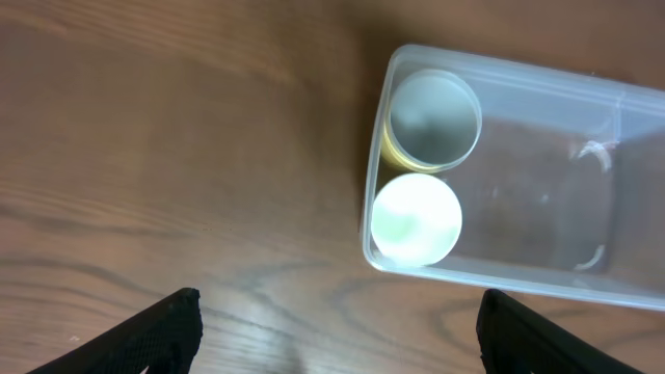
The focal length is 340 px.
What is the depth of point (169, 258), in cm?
34.0
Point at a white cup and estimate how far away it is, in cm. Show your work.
Pixel: (417, 209)
Edge pixels: (416, 174), (416, 265)
Size in the image = 265 - 174 = 91 px
Real size ~ 7.4 cm
Distance = focal length * real size / size in the image = 340 * 7.4 / 91 = 27.6 cm
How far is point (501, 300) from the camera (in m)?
0.083
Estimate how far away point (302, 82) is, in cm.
36.3
